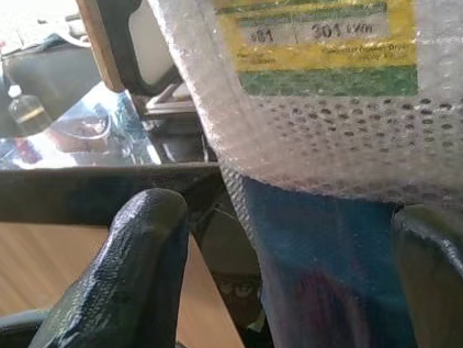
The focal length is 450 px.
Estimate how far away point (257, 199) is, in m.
0.303
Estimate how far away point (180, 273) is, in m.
0.092
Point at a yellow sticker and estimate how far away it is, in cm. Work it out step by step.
Position in the image: (314, 7)
Edges: (214, 1), (413, 1)
Span in pixels = 413 - 214 = 199 px
Physical span ≈ 7.9 cm
Distance from the camera = focal length × physical span / span in pixels = 450 × 7.9 / 199 = 17.9 cm
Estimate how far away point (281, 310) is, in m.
0.370
